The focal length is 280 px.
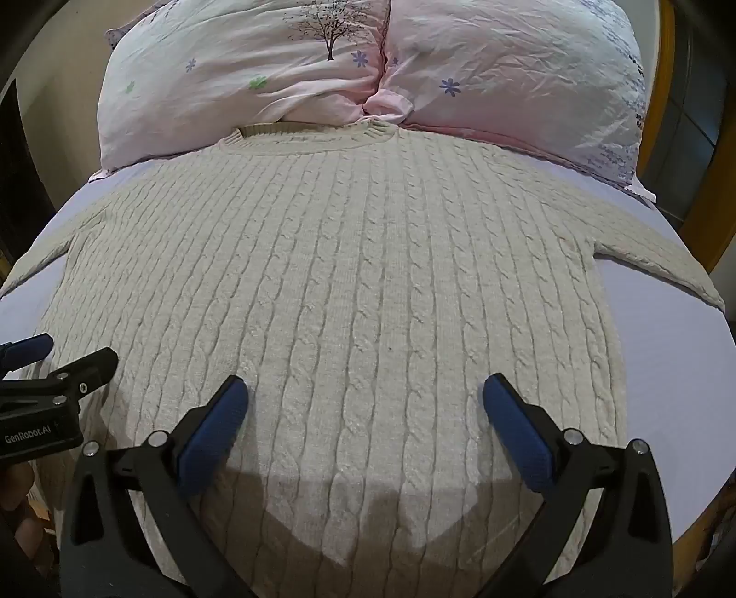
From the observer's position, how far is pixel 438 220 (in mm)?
196

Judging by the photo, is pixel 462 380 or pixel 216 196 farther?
pixel 216 196

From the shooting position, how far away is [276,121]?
0.291 meters

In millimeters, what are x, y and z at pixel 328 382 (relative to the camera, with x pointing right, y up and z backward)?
(-18, -35, -129)

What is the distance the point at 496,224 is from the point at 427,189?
2.54 inches

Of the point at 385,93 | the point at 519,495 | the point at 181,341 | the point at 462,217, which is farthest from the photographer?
the point at 385,93

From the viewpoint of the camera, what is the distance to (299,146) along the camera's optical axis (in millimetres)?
271

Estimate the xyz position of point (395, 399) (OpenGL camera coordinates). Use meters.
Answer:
(0.013, -0.041, -0.124)

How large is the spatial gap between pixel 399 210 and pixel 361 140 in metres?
0.139

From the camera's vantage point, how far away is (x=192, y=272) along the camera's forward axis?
165 millimetres

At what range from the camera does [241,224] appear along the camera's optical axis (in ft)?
0.629

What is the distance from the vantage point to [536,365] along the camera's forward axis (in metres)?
0.132

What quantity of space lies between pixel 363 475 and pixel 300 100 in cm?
37.5

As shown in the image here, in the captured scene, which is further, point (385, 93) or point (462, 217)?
point (385, 93)

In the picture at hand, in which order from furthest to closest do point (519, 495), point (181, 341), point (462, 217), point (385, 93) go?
point (385, 93)
point (462, 217)
point (181, 341)
point (519, 495)

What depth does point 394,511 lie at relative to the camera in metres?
0.094

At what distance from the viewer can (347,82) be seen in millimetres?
278

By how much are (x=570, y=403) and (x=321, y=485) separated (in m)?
0.132

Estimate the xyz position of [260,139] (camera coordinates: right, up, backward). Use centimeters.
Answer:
(-13.2, 20.9, -28.6)

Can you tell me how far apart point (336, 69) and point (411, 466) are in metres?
0.414

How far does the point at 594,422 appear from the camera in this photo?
0.359 ft

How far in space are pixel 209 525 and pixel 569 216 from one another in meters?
0.342
